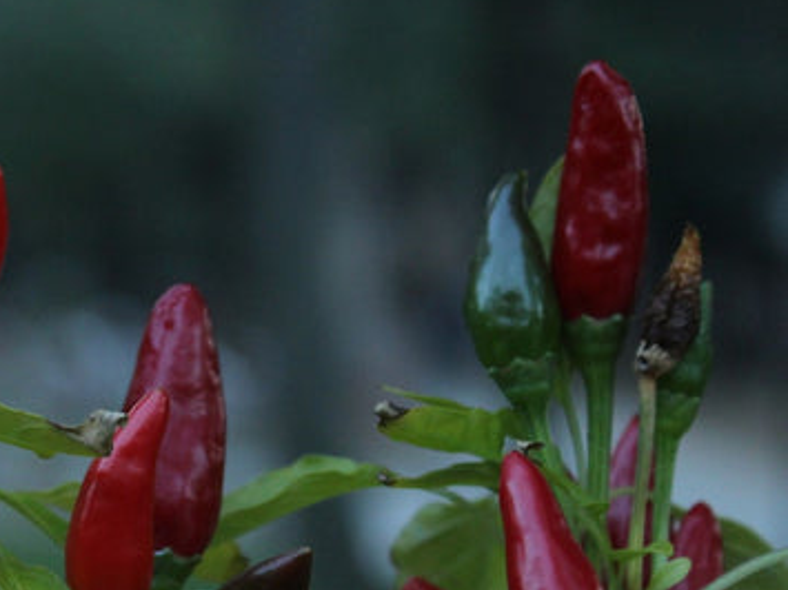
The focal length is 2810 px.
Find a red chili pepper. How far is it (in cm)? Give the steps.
Position in the image: (187, 418)
Edges: (178, 285), (192, 555)
Apparent size = √((192 − 178)² + (555 − 285)²) = 270 px
Actual size ≈ 3.9 cm
Depth = focal length × actual size ÷ apparent size = 2810 × 3.9 ÷ 270 = 40.6 cm
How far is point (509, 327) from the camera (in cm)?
41.0
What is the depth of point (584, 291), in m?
0.41
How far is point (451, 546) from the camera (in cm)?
45.6
